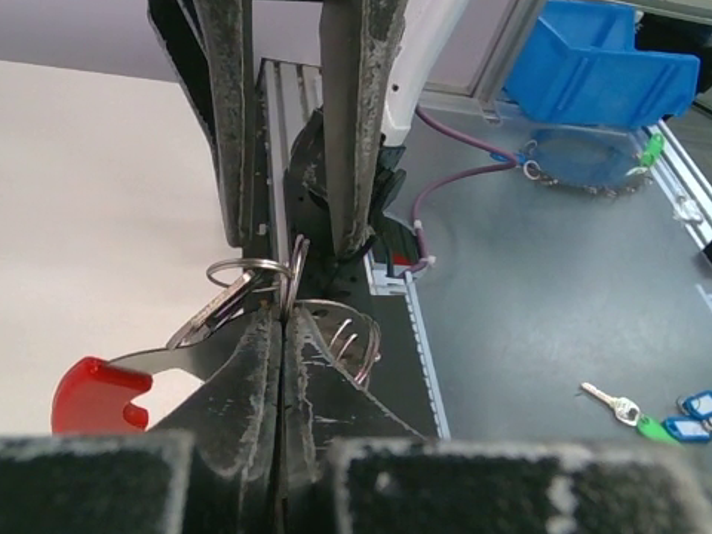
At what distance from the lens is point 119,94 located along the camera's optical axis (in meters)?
0.695

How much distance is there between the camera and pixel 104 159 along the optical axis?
2.040ft

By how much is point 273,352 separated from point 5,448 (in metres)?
0.081

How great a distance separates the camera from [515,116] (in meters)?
0.872

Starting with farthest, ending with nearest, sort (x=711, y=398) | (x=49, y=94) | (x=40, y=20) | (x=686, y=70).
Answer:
(x=686, y=70), (x=40, y=20), (x=49, y=94), (x=711, y=398)

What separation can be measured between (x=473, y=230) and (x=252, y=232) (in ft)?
1.886

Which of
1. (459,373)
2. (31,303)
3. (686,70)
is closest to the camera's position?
(31,303)

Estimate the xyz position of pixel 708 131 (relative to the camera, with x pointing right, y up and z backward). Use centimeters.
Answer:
(148.3, 58.0, -283.1)

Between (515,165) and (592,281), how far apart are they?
0.179m

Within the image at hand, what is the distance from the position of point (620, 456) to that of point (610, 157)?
893 millimetres

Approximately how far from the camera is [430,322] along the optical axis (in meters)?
0.593

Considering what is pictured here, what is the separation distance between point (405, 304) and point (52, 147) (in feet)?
1.259

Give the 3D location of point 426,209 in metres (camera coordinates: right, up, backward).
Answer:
(0.074, 0.062, -0.697)

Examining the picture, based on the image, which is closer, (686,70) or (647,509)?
(647,509)

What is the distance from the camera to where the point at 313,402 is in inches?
3.55

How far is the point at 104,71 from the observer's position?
0.777 metres

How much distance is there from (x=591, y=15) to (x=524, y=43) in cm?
15.5

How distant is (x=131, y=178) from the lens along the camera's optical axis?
614 millimetres

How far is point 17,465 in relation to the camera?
3.2cm

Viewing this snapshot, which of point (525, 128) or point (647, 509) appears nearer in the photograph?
point (647, 509)

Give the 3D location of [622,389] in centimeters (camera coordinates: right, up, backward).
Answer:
(23.7, -10.9, -60.3)

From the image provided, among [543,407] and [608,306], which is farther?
[608,306]

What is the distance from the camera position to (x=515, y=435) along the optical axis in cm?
53.8
